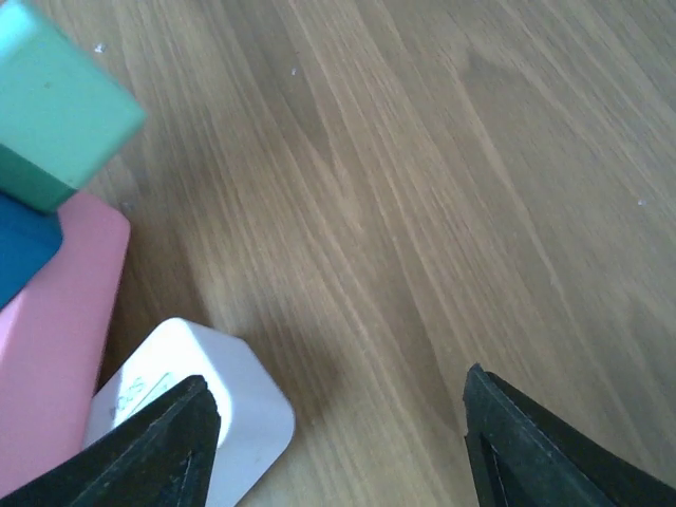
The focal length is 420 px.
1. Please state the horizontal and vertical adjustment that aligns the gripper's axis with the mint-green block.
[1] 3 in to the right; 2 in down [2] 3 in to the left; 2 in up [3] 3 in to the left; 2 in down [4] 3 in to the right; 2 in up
2
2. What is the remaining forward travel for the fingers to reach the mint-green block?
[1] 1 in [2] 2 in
2
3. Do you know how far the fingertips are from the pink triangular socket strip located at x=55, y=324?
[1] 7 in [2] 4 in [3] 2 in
2
